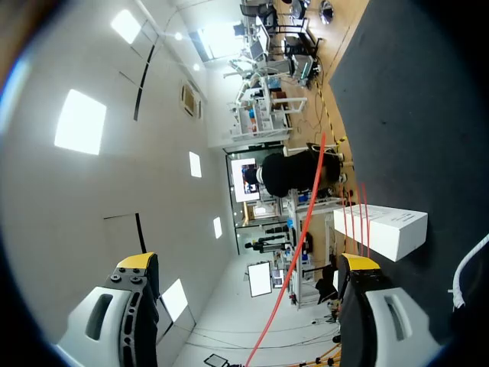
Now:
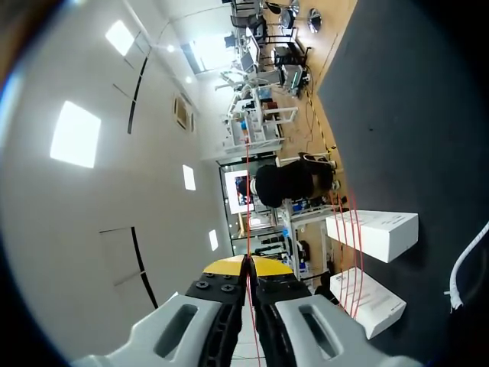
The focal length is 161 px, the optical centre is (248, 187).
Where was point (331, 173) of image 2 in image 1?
[338, 166]
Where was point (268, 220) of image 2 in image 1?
[273, 210]
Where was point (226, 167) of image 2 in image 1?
[233, 155]
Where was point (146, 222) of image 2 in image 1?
[151, 209]
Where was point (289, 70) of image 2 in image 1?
[299, 60]
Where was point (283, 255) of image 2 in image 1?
[286, 246]
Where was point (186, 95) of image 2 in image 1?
[194, 83]
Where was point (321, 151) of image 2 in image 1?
[329, 143]
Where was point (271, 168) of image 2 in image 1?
[278, 157]
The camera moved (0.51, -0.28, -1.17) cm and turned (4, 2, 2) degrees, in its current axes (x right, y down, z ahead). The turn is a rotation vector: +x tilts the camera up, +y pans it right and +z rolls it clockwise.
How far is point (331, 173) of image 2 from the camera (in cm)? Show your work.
Same point in image 1: (338, 166)
Lens distortion: too large to triangulate
Depth by eye ≈ 134.7 cm
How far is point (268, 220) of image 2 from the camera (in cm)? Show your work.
Same point in image 1: (273, 210)
Lens distortion: small
Corrected for the turn = (273, 210) rotated by (-4, -2, -2) degrees = (269, 221)
Parallax in x = 269 - 268 = 1 px, too small to triangulate
Depth by eye ≈ 584.2 cm
